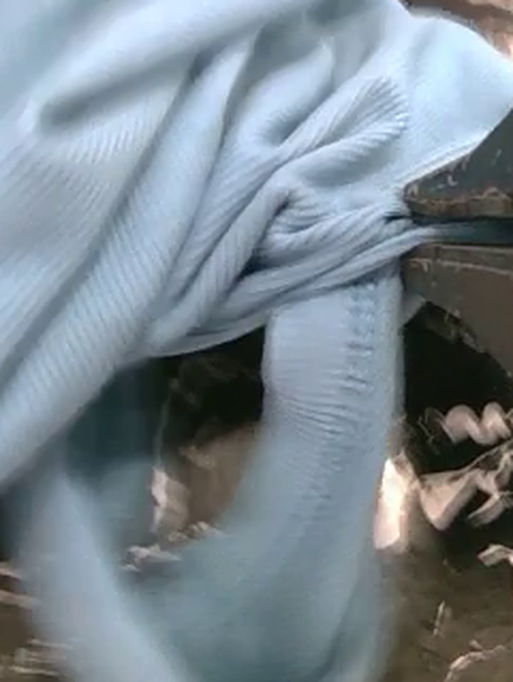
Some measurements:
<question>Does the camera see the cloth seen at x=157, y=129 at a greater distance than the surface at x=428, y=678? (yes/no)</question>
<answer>No.</answer>
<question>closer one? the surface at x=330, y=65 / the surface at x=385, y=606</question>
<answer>The surface at x=330, y=65.</answer>
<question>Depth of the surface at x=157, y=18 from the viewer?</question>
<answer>14.0 cm.</answer>
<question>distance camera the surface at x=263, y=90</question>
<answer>14.4 cm.</answer>
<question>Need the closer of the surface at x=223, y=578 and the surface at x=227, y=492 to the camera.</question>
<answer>The surface at x=223, y=578.</answer>
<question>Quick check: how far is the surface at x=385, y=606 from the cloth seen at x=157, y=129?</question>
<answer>10.9 cm.</answer>
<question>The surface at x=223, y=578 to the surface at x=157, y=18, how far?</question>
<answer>10.3 cm.</answer>
